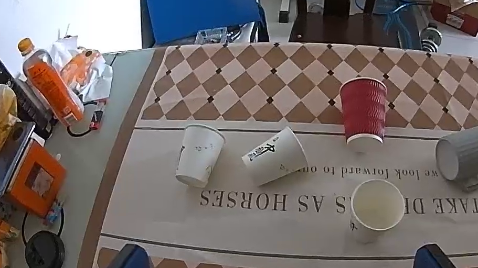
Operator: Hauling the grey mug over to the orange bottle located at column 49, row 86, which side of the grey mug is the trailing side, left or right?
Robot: right
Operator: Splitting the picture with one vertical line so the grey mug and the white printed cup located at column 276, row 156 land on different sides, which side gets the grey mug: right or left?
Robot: right
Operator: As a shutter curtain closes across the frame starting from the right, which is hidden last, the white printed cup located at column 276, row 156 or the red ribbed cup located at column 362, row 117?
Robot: the white printed cup
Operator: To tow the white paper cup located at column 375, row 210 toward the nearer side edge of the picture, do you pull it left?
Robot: no
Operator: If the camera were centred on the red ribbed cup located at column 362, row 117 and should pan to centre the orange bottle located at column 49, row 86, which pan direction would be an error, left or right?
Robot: right
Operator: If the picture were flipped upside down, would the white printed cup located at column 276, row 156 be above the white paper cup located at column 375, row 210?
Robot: no
